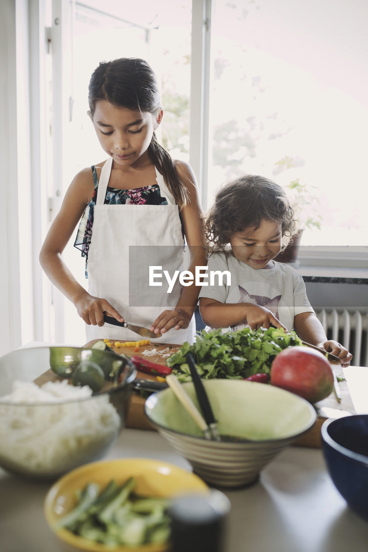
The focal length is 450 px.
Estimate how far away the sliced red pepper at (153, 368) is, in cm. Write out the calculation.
Edges: (130, 359), (171, 373)
Actual size ≈ 8.9 cm
Apparent size = √((171 - 130)² + (373 - 359)²) = 43 px
Depth = focal length · actual size / apparent size = 450 · 8.9 / 43 = 93.1 cm
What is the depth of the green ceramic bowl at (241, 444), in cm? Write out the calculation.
Edges: (144, 412), (316, 412)
Actual size ≈ 23.9 cm
Apparent size = 316 - 144 = 172 px
Depth = focal length · actual size / apparent size = 450 · 23.9 / 172 = 62.5 cm
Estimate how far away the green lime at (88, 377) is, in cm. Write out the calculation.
Edges: (75, 369), (104, 383)
Actual size ≈ 5.0 cm
Apparent size = √((104 - 75)² + (383 - 369)²) = 32 px
Depth = focal length · actual size / apparent size = 450 · 5.0 / 32 = 70.3 cm
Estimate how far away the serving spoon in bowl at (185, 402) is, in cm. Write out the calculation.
Edges: (168, 375), (211, 438)
Actual size ≈ 10.6 cm
Apparent size = √((211 - 168)² + (438 - 375)²) = 76 px
Depth = focal length · actual size / apparent size = 450 · 10.6 / 76 = 62.8 cm
